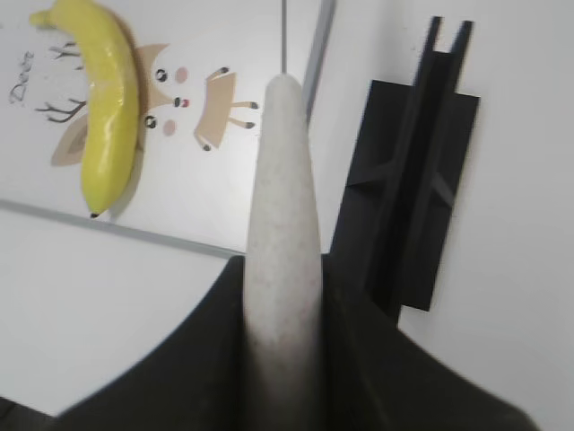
How much larger is the depth of the point at (181, 268) than that of the knife handle at (282, 242)?
A. 56 cm
B. 26 cm
B
Depth-wise, the point at (537, 330) or the point at (74, 172): which comes first?
A. the point at (74, 172)
B. the point at (537, 330)
B
What's the straight distance from the knife handle at (282, 242) over to the point at (537, 330)?
A. 51 cm
B. 28 cm
B
Need depth of the point at (352, 344) from the camera.
A. 12 cm
B. 8 cm
B
Quick sanity check: the point at (7, 26) more than 20 cm out from the camera?
A. Yes
B. No
A
depth from camera for the point at (37, 26)
A. 19 cm
B. 38 cm
C. 75 cm
D. 147 cm
B
